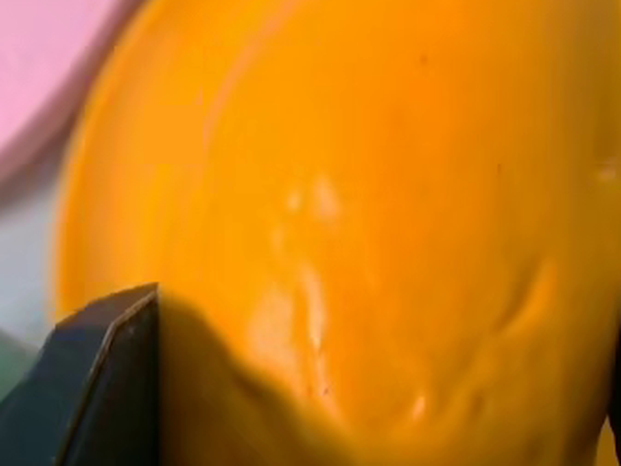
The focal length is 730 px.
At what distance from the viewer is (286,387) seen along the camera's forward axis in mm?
73

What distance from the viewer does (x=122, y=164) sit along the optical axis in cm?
18.8

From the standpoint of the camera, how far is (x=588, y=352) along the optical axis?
0.077 m

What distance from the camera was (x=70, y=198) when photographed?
185mm

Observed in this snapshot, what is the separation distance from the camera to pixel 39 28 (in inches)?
9.48

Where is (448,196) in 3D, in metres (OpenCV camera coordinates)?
(0.014, -0.004, 0.073)

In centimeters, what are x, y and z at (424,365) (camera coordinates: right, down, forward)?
(1.1, 1.3, 7.0)

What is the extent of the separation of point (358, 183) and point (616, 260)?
0.030 metres

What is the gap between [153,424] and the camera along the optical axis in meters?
0.083

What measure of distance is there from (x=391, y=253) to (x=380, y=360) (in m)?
0.010

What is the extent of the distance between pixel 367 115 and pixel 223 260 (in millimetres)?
22

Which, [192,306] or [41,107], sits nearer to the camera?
[192,306]

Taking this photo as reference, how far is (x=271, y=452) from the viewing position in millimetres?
74

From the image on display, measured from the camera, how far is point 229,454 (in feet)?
0.253

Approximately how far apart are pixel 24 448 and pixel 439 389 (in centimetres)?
3.8

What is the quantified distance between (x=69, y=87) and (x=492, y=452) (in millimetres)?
174

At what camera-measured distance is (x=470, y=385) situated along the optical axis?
2.78 inches

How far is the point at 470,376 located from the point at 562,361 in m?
0.011

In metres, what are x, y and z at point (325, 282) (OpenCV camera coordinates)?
(0.001, 0.005, 0.072)

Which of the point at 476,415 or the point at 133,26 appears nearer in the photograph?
the point at 476,415

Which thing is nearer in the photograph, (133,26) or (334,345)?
(334,345)
